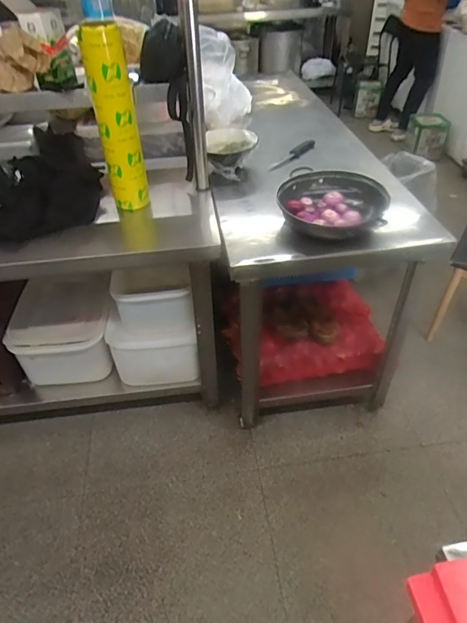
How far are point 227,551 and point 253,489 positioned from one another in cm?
20.5

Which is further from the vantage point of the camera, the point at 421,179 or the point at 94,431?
the point at 421,179

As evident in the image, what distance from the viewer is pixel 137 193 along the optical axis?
1255mm

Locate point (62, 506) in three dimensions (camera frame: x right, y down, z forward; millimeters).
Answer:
(-565, 642, 1427)

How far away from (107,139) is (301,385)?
0.98 metres

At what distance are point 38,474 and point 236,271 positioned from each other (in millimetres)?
1057

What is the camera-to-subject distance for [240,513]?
1.37 metres

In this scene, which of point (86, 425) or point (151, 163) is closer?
point (151, 163)

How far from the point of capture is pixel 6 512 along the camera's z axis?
1.44 m

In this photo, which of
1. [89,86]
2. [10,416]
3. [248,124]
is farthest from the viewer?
[248,124]

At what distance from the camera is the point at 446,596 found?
521mm

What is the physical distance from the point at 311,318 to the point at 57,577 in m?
1.11

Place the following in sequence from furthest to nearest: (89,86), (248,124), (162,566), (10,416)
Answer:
(248,124), (10,416), (162,566), (89,86)

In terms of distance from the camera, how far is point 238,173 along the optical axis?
4.755ft

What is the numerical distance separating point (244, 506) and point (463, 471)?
2.438 feet

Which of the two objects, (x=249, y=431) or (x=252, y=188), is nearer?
(x=252, y=188)

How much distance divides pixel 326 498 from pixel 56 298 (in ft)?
3.83

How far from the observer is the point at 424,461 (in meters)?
1.48

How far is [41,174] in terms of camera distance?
123.2 cm

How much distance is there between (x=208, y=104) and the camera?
63.97 inches

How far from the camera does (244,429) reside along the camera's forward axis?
62.08 inches

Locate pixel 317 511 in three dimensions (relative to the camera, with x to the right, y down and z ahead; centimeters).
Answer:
(26.6, 63.5, 136.9)

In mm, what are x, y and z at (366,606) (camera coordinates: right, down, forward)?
(358, 794, 1166)
